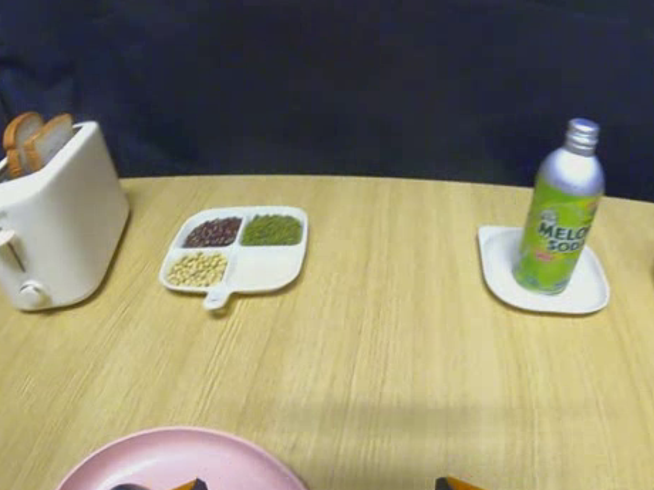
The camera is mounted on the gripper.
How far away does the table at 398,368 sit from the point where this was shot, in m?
0.393

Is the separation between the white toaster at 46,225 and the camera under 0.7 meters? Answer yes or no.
Yes.

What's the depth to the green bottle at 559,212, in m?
0.386

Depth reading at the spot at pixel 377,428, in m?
0.341

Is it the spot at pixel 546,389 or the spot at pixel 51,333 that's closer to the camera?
spot at pixel 546,389

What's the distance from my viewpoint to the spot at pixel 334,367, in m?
0.401

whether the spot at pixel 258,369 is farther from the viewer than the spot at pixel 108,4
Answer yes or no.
No.

